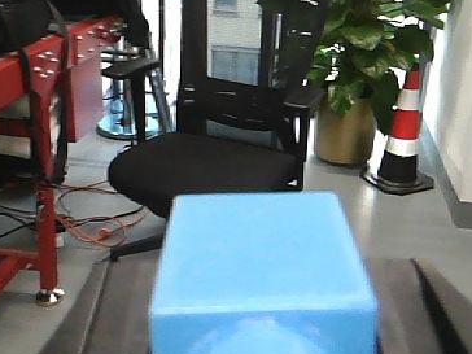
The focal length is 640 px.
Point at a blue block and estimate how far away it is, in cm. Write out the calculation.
Location: (265, 302)
Edge pixels: (152, 332), (375, 328)
Span in pixels = sqrt((375 - 152)^2 + (332 - 328)^2) = 223 px
True span: about 2.8 cm
Distance = focal length * true span / span in pixels = 640 * 2.8 / 223 = 8.0 cm
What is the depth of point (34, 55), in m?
1.61
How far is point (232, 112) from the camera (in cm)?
208.0
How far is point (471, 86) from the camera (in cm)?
228.5
